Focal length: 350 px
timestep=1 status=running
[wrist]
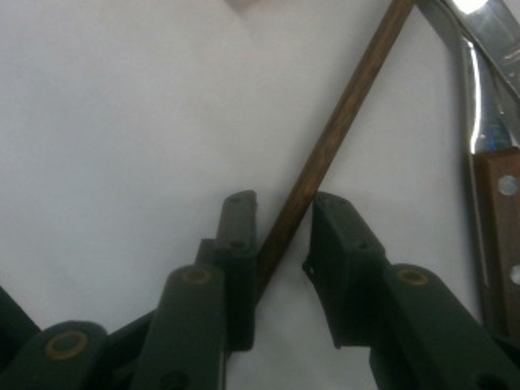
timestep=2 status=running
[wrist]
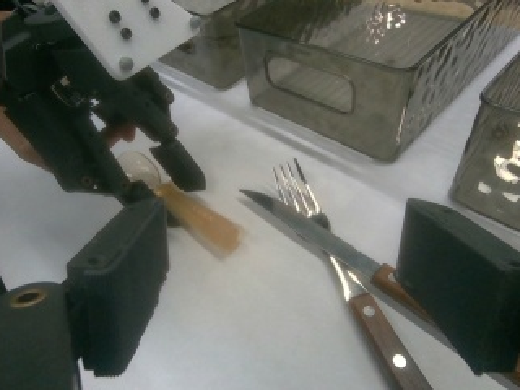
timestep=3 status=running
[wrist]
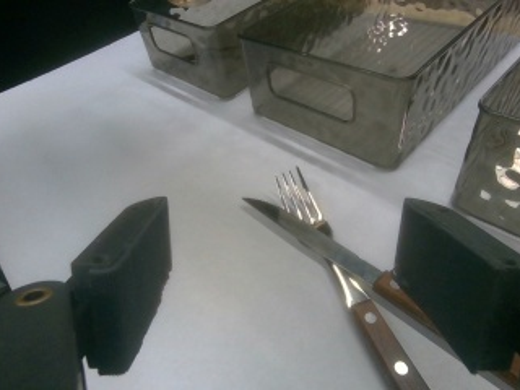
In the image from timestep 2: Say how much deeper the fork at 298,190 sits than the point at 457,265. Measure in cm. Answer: 17.9
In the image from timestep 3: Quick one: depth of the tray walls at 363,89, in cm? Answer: 23.1
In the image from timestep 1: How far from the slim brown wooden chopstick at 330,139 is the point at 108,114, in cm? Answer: 6.7
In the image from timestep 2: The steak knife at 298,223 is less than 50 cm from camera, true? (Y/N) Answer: Y
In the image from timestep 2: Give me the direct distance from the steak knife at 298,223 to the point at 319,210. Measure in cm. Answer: 1.9
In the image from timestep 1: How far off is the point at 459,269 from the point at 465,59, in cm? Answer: 6.5
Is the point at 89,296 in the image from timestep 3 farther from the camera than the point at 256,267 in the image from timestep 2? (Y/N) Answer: N
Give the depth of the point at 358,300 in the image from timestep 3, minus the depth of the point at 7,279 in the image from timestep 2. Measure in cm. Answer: -3.5
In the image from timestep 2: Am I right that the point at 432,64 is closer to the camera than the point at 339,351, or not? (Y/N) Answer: N
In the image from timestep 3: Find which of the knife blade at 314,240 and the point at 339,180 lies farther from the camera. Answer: point at 339,180
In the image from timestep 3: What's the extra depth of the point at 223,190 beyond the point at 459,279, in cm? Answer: 20.1
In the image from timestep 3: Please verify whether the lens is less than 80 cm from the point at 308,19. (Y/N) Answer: Y
